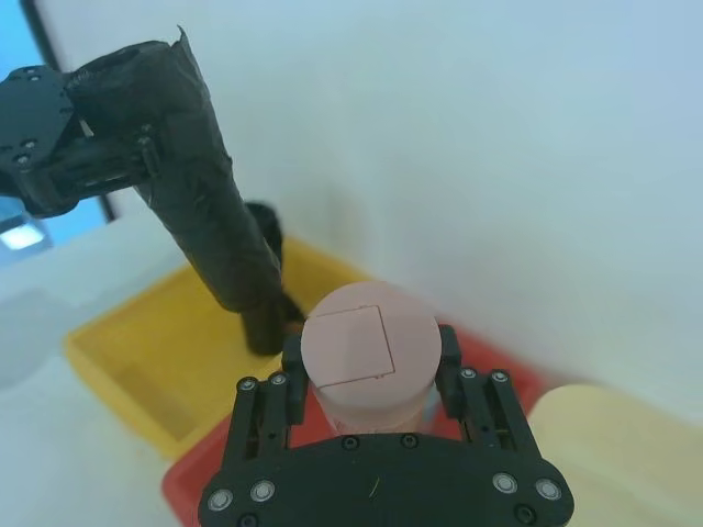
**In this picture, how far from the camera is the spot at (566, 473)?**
approximately 349 millimetres

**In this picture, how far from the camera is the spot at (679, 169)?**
approximately 239 millimetres

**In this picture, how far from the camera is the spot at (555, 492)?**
approximately 98 millimetres

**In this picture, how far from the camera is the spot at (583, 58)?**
approximately 241 millimetres

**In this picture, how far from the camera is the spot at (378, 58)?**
approximately 322 millimetres

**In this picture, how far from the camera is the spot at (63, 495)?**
approximately 343 millimetres

